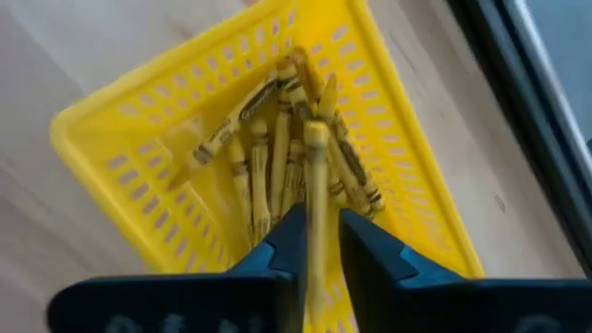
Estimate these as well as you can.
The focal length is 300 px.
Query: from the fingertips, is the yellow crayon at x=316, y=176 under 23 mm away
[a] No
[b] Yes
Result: a
